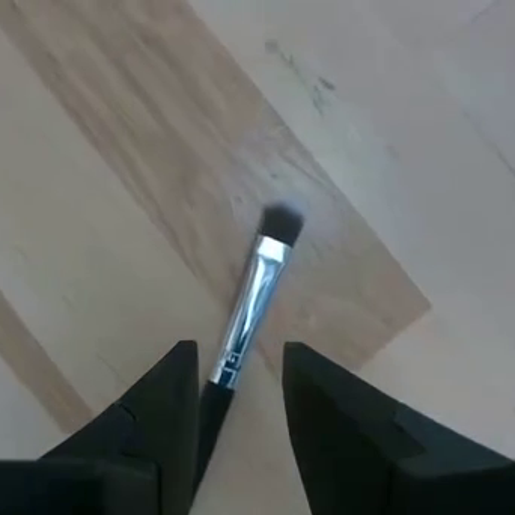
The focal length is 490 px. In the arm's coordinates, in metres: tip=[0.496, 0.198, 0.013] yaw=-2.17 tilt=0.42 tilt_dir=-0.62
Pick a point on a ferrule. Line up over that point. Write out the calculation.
Ferrule: pixel (225, 366)
Going straight down, the gripper lands at: (233, 348)
Error right in the picture ~ -0.003 m
Error up in the picture ~ -0.004 m
Picture right, in the arm's axes = (cos(yaw), sin(yaw)) = (cos(-2.17), sin(-2.17)) = (-0.564, -0.826)
Picture up, in the arm's axes = (-sin(yaw), cos(yaw)) = (0.826, -0.564)
Move = error right * picture right + error up * picture up = -0.003 * (-0.564, -0.826) + (-0.004) * (0.826, -0.564) = (-0.002, 0.005) m
New position = tip + move = (0.496, 0.198) + (-0.002, 0.005) = (0.494, 0.203) m
Length of the move = sqrt((-0.002)**2 + 0.005**2) = 0.005 m
Lined up before moving (within 0.02 m)? 0.005 < 0.02, so yes
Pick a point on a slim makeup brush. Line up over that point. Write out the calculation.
Slim makeup brush: pixel (256, 294)
Going straight down, the gripper lands at: (233, 348)
Error right in the picture ~ 0.006 m
Error up in the picture ~ 0.015 m
Picture right, in the arm's axes = (cos(yaw), sin(yaw)) = (cos(-2.17), sin(-2.17)) = (-0.564, -0.826)
Picture up, in the arm's axes = (-sin(yaw), cos(yaw)) = (0.826, -0.564)
Move = error right * picture right + error up * picture up = 0.006 * (-0.564, -0.826) + 0.015 * (0.826, -0.564) = (0.009, -0.013) m
New position = tip + move = (0.496, 0.198) + (0.009, -0.013) = (0.505, 0.185) m
Length of the move = sqrt(0.009**2 + (-0.013)**2) = 0.016 m
Lined up before moving (within 0.02 m)? 0.016 < 0.02, so yes
